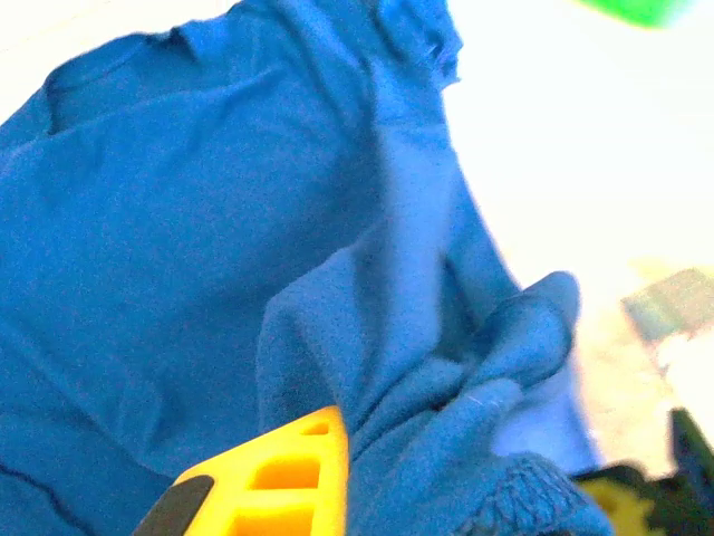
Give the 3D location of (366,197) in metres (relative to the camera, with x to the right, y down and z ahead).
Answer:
(0.012, -0.052, 0.307)

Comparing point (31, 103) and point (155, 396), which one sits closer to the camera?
point (155, 396)

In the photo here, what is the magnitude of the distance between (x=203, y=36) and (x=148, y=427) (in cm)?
32.3

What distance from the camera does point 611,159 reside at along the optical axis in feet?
1.072

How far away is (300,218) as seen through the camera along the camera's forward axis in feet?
1.004

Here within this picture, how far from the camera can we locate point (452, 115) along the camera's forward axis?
35.3cm

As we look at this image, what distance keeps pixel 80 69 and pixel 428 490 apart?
440 millimetres

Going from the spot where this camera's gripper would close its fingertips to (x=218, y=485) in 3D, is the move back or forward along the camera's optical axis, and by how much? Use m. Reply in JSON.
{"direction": "back", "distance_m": 0.032}

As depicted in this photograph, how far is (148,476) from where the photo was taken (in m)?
0.237

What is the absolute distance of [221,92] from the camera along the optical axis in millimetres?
347

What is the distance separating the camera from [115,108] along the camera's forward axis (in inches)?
13.71

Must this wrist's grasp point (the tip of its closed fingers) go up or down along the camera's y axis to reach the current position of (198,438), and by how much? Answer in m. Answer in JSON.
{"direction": "down", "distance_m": 0.059}

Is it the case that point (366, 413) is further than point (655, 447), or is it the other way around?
point (655, 447)

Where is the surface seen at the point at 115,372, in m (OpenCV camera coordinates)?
(-0.140, 0.060, 0.261)

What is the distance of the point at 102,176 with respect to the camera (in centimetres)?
32.3

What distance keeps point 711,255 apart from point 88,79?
0.492 metres

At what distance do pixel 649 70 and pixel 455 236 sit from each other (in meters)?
0.252

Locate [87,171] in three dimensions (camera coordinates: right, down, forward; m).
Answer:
(-0.194, -0.074, 0.322)

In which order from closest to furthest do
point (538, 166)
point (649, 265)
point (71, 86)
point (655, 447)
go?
point (655, 447)
point (649, 265)
point (538, 166)
point (71, 86)

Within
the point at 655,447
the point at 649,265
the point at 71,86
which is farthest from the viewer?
the point at 71,86

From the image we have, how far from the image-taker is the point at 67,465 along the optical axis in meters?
0.242

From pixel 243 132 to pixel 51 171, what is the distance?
0.141 meters

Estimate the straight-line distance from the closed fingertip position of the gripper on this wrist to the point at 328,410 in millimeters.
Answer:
10

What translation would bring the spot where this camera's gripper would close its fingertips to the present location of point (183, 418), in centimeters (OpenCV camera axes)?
(-9.5, 4.9, 15.5)

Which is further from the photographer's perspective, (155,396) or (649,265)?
(649,265)

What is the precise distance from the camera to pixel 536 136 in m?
0.340

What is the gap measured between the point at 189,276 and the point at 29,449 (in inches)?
5.15
